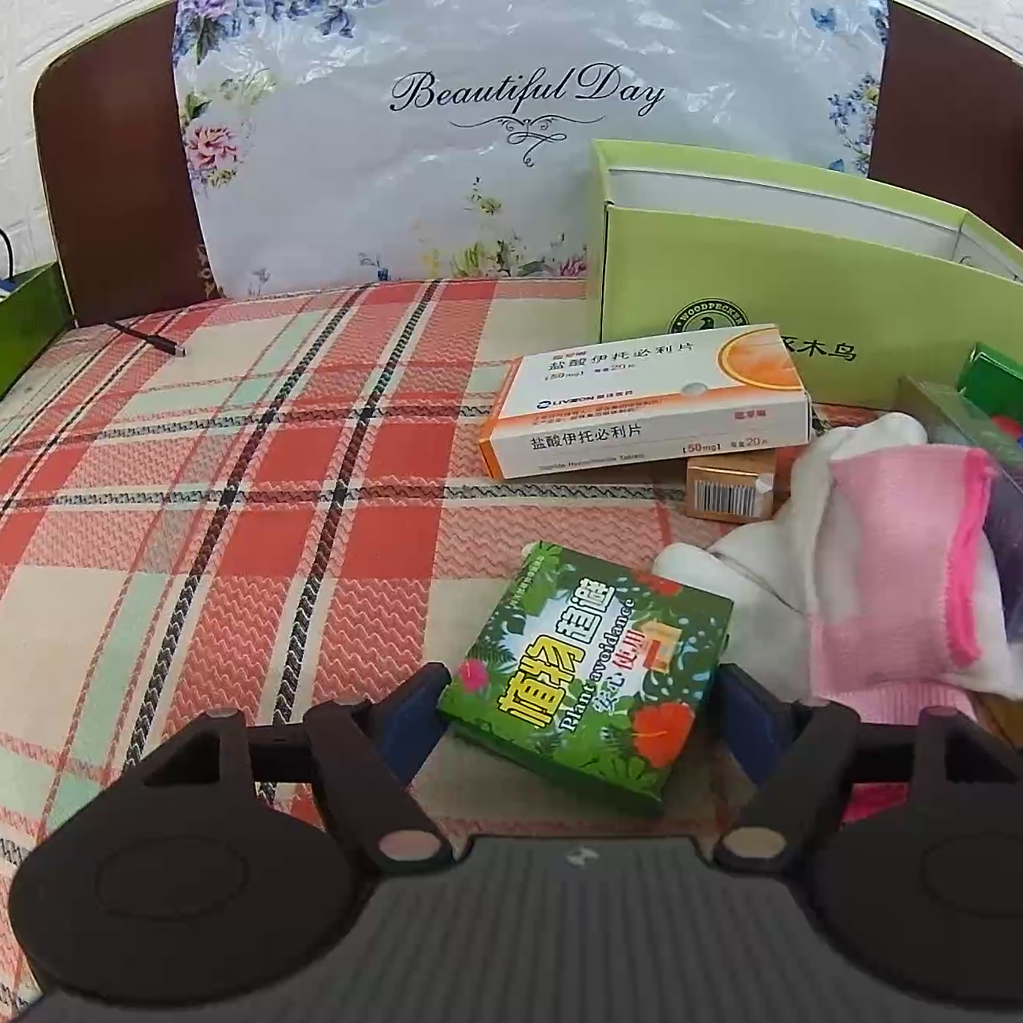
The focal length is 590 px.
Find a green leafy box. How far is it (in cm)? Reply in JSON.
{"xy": [589, 676], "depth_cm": 13.6}
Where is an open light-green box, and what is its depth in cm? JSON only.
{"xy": [834, 315], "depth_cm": 23.1}
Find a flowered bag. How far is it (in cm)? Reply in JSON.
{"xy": [527, 134], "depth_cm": 31.6}
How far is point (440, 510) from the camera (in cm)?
20.9
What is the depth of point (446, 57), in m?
0.271
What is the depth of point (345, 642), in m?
0.169
